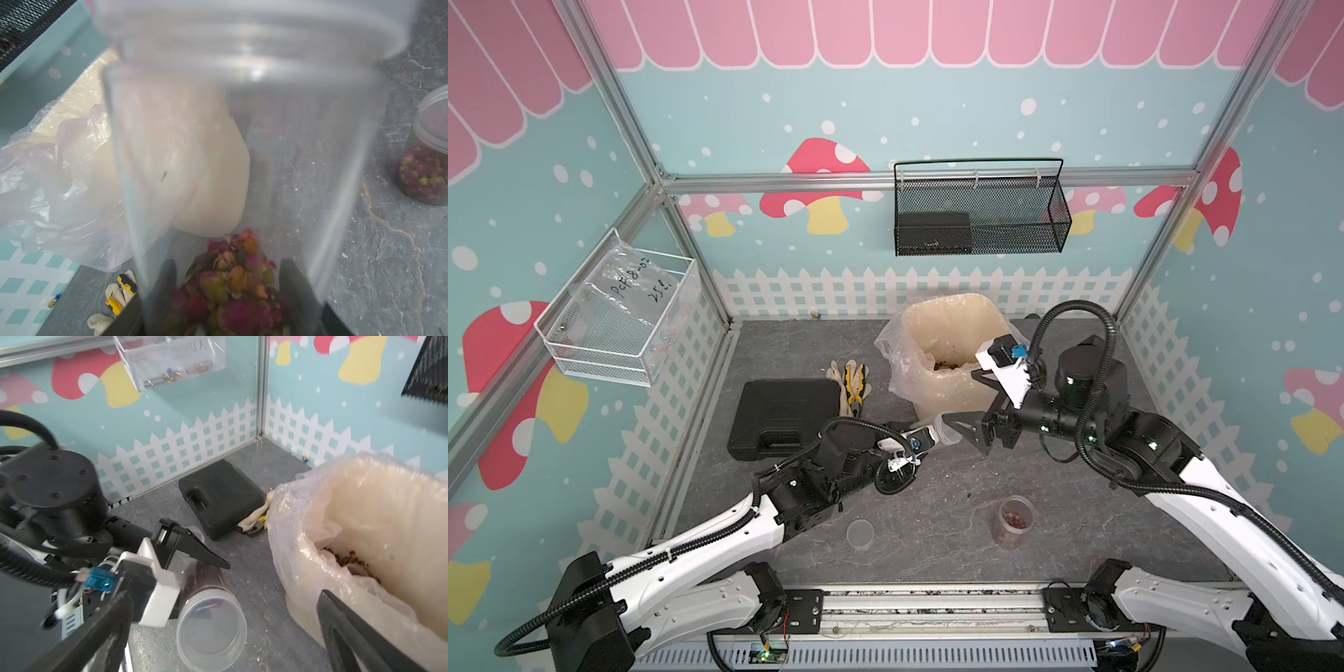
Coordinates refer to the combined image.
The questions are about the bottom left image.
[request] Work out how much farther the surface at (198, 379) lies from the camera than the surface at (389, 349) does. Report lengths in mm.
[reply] It's 230 millimeters farther away.
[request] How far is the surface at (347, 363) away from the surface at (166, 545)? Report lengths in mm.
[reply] Roughly 635 millimeters in a straight line.
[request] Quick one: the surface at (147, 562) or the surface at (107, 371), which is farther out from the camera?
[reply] I'd go with the surface at (107, 371).
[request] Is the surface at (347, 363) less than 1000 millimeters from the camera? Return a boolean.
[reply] true
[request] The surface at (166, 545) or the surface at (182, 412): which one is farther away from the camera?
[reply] The surface at (182, 412) is further away.
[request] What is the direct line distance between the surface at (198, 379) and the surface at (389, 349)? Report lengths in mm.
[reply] Best guess: 530 millimeters.
